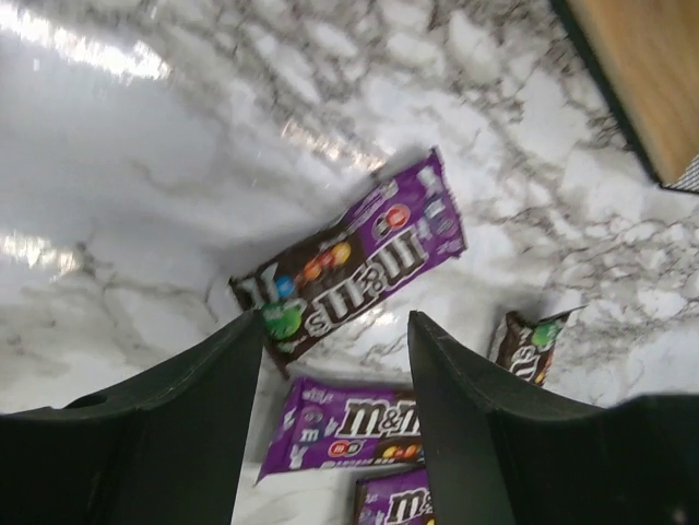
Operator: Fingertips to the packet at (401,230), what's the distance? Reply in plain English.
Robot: The gap is 7.9 cm.
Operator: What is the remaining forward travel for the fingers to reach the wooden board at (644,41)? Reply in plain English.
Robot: Approx. 16.5 cm.
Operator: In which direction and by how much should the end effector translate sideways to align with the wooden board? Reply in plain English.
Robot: For the wooden board: 16.9 cm to the right.
